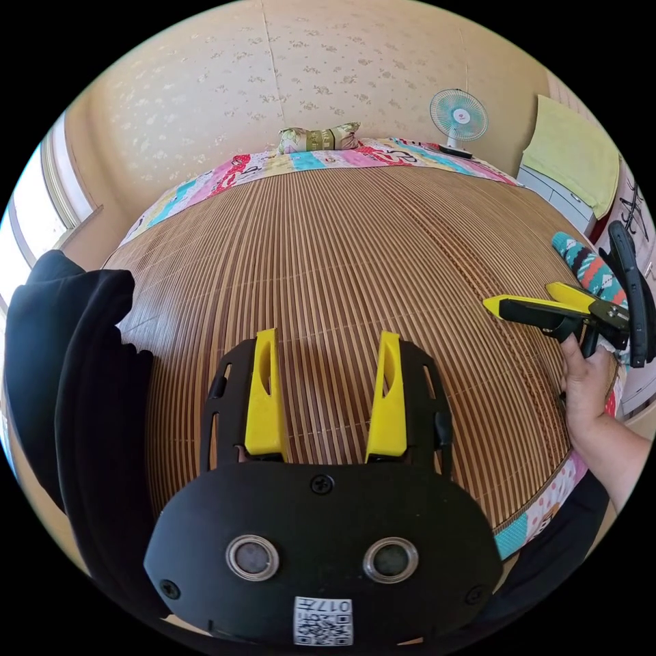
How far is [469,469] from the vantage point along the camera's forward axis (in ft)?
0.344

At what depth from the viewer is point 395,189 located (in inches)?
13.97

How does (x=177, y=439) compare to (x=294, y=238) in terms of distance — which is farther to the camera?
(x=294, y=238)

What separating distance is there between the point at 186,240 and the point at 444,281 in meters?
0.463

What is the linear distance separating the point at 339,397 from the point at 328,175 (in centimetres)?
56.2

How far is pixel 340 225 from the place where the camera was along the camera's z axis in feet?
0.870

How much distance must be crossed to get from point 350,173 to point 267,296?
1.581 feet

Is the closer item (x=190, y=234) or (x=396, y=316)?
(x=396, y=316)

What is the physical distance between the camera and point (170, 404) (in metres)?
0.144

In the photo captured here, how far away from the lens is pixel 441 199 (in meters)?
0.332

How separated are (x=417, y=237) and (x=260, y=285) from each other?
0.753ft

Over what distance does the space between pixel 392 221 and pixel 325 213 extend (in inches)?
4.43

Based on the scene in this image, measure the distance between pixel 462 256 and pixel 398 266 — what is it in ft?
0.372

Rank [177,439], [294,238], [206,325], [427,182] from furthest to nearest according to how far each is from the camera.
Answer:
[427,182], [294,238], [206,325], [177,439]

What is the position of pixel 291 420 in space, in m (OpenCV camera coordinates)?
(-0.030, 0.065, 0.135)

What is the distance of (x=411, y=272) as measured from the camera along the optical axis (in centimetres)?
20.6

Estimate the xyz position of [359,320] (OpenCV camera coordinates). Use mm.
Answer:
(26, -13, 177)

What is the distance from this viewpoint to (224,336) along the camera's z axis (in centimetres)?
17.7

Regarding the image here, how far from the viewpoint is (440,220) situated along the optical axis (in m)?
0.277

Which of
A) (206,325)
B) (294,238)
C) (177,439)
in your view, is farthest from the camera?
(294,238)

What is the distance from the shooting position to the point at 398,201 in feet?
1.040

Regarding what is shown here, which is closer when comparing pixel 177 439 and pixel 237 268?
pixel 177 439

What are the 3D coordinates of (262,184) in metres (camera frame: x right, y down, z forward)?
(-0.196, -0.426, 0.429)
